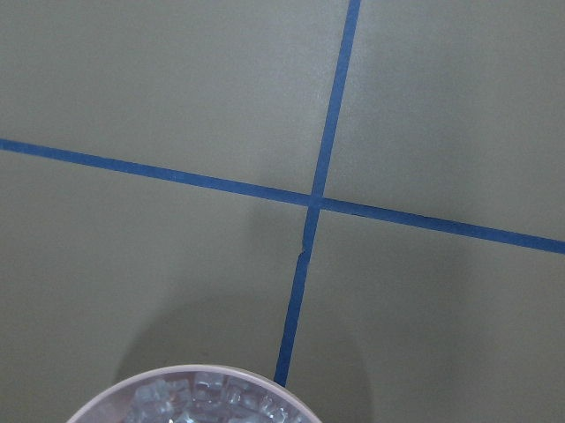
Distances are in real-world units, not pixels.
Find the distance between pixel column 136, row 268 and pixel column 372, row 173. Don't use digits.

Twenty-one centimetres.

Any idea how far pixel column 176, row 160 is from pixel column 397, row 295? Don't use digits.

Twenty-two centimetres.

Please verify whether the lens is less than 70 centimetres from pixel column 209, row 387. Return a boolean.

True

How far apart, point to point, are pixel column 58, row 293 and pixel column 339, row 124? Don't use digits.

Twenty-eight centimetres.

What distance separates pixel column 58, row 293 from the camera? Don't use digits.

Thirty-five centimetres.

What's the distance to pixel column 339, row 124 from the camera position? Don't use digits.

Thirty-five centimetres.

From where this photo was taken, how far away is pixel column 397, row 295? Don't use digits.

Thirty-three centimetres.

